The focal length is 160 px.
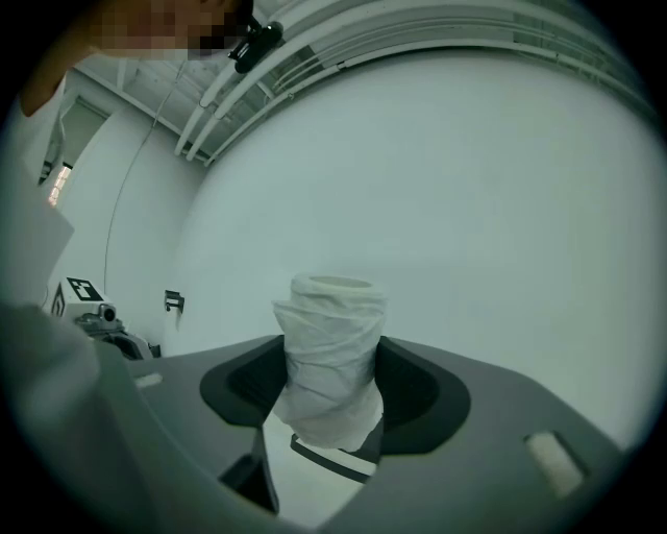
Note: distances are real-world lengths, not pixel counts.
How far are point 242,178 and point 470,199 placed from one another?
0.964 metres

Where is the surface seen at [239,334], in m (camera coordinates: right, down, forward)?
(-0.275, 0.203, 0.395)

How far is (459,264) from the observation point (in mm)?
210

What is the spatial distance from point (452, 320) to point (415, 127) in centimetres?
47.0

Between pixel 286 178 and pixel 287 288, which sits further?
pixel 286 178

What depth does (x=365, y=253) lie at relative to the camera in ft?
0.954

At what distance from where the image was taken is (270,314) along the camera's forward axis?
35.6 centimetres

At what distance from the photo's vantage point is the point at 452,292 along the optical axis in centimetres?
20.5

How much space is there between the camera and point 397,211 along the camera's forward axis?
0.930ft

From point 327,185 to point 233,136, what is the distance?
1542 mm

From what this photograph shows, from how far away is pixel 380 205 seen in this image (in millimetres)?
303

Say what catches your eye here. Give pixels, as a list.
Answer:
- roll [331,366]

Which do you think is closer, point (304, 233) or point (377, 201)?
point (377, 201)

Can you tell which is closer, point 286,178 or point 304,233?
point 304,233

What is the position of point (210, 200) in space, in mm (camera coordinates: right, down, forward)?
(-942, -483, 967)

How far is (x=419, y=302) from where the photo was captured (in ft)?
0.737

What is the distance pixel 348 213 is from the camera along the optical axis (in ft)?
1.098

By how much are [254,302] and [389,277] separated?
0.347m
